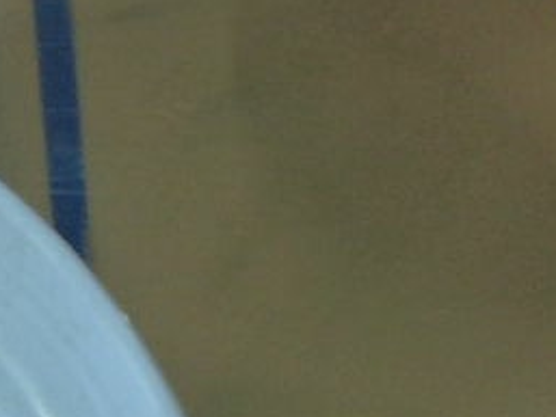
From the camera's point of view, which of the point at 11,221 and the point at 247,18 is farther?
the point at 247,18

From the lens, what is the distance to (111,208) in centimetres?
25.8

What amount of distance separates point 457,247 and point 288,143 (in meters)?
0.048

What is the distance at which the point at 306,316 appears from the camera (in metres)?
0.254

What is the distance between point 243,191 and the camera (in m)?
0.254

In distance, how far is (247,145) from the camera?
0.253 metres

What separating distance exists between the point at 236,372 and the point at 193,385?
12 millimetres

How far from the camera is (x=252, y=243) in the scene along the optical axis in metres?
0.254

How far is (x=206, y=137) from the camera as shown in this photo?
0.833ft

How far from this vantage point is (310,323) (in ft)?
0.834

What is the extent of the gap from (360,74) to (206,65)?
0.038 metres

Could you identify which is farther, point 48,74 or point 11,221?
point 48,74

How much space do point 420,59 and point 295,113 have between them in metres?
0.032

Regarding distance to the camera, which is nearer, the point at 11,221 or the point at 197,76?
the point at 11,221

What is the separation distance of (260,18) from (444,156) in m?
0.056

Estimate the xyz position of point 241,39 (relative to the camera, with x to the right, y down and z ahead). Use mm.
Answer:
(-9, -41, 251)

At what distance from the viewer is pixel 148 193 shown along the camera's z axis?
0.842 feet

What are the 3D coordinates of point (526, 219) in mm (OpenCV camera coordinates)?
(59, 3, 247)

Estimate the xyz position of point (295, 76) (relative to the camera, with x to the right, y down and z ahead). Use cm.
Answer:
(0.4, -3.2, 25.0)

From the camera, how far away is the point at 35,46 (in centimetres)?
25.7

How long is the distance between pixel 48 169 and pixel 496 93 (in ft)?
0.369
